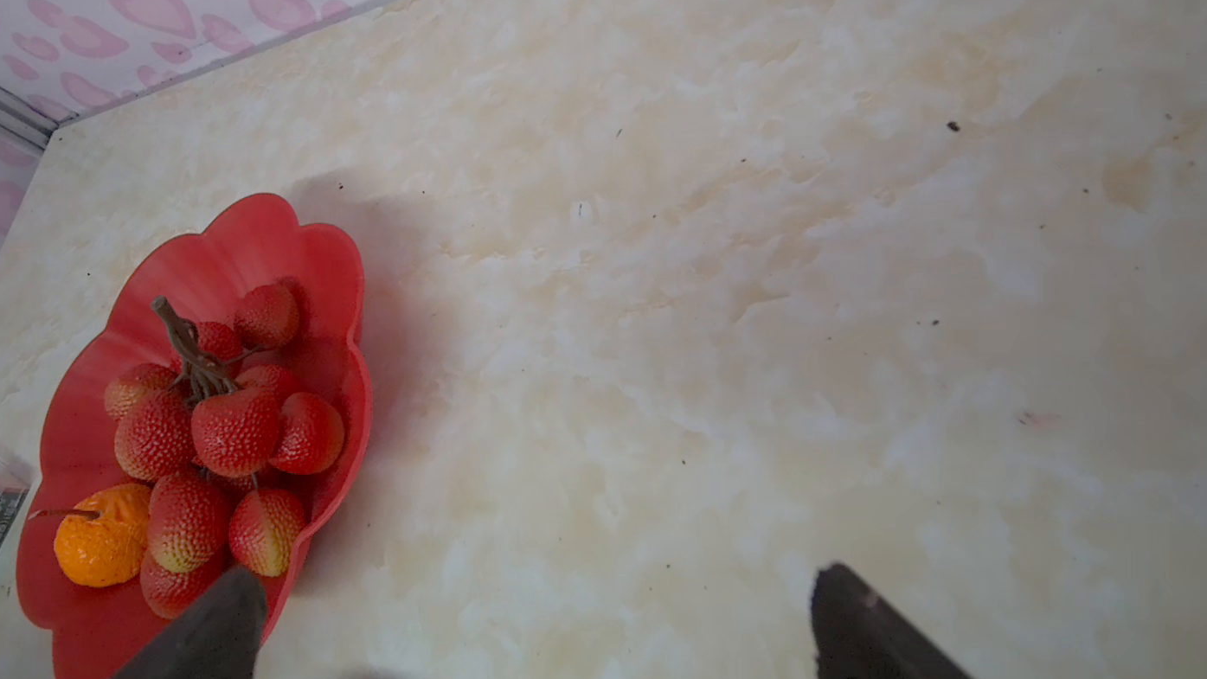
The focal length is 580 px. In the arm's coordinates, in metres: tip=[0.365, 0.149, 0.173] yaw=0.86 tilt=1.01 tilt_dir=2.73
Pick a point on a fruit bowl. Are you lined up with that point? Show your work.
Fruit bowl: at (255, 247)
Going straight down, the gripper lands at: (707, 593)
Error right in the image ≈ -0.244 m
Error up in the image ≈ 0.183 m
Image right, in the arm's axes = (cos(yaw), sin(yaw)) = (cos(0.86), sin(0.86)) = (0.652, 0.758)
Image up, in the arm's axes = (-sin(yaw), cos(yaw)) = (-0.758, 0.652)
Move = error right × image right + error up × image up = -0.244 × (0.652, 0.758) + 0.183 × (-0.758, 0.652) = (-0.298, -0.066) m
Target = tip + move = (0.365, 0.149) + (-0.298, -0.066) = (0.067, 0.083) m
Distance to move = √((-0.298)² + (-0.066)²) = 0.305 m
Lined up (within 0.02 m)? 0.305 ≥ 0.02, so no
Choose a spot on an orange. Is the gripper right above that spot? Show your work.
Orange: at (99, 542)
Going straight down, the gripper lands at: (707, 593)
Error right in the image ≈ -0.304 m
Error up in the image ≈ 0.025 m
Image right, in the arm's axes = (cos(yaw), sin(yaw)) = (cos(0.86), sin(0.86)) = (0.652, 0.758)
Image up, in the arm's axes = (-sin(yaw), cos(yaw)) = (-0.758, 0.652)
Move = error right × image right + error up × image up = -0.304 × (0.652, 0.758) + 0.025 × (-0.758, 0.652) = (-0.217, -0.214) m
Target = tip + move = (0.365, 0.149) + (-0.217, -0.214) = (0.148, -0.065) m
Distance to move = √((-0.217)² + (-0.214)²) = 0.305 m
Lined up (within 0.02 m)? 0.305 ≥ 0.02, so no
